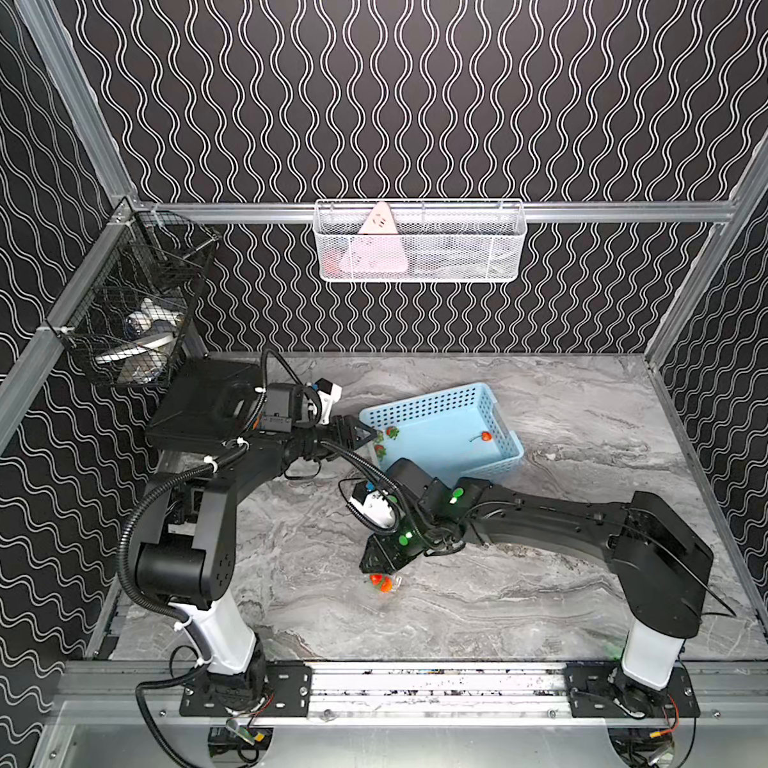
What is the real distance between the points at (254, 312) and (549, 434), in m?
0.76
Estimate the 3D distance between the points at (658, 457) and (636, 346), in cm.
34.6
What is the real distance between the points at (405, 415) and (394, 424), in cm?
3.5
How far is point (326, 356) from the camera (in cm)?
124.9
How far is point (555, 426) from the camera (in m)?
1.09
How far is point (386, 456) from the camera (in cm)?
102.8
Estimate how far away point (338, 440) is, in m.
0.83
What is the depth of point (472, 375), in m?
1.21
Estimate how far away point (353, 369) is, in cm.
120.1
